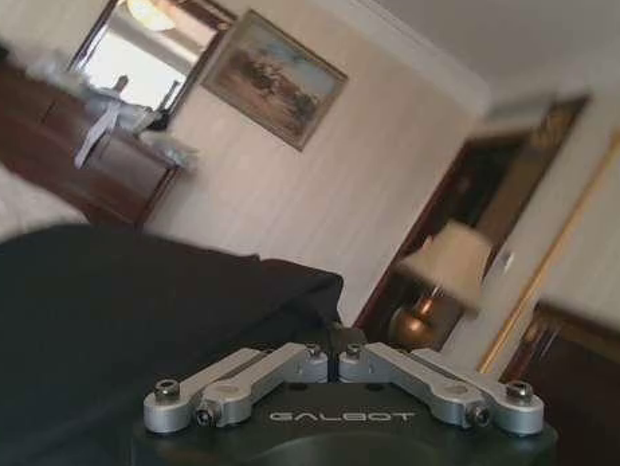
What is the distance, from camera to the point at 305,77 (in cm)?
354.4

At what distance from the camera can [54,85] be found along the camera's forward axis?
9.413ft

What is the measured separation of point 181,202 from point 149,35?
1092 mm

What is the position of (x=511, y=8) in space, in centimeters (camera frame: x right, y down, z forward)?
(107.4, -119.4, 276.6)

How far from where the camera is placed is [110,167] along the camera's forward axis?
2.931 meters

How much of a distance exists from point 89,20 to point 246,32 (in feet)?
3.292

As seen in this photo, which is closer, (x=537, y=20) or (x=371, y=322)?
(x=537, y=20)

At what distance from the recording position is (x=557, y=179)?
2.500m

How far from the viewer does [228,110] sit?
3.484 metres

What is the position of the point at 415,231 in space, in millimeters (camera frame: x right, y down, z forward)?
(737, -12, 3710)

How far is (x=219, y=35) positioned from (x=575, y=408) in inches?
114.06

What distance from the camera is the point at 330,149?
3.633 metres

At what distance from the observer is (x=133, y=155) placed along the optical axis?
2947 mm

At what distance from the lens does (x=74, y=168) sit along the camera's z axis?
9.502ft

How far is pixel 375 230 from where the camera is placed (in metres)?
3.747

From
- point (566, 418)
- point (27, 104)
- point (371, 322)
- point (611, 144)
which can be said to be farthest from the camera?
point (371, 322)

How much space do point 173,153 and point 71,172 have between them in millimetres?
572

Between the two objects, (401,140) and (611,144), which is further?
(401,140)

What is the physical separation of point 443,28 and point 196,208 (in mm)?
1993

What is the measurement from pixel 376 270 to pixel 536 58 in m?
1.706

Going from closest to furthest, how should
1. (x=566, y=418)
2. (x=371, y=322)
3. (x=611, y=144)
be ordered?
(x=566, y=418), (x=611, y=144), (x=371, y=322)

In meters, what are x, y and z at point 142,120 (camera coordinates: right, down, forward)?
(-0.968, -0.654, 3.000)

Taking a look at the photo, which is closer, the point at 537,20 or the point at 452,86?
the point at 537,20
